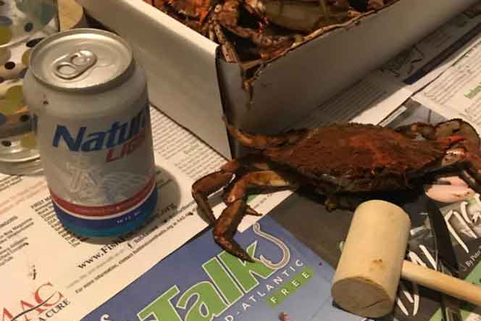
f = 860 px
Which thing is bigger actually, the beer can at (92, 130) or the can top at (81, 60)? By real-world size, the winner out of the beer can at (92, 130) and the can top at (81, 60) is the beer can.
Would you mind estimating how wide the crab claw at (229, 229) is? Measured across, the crab claw at (229, 229) comes to 15 mm.
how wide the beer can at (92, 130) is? The breadth of the beer can at (92, 130) is about 63 mm.
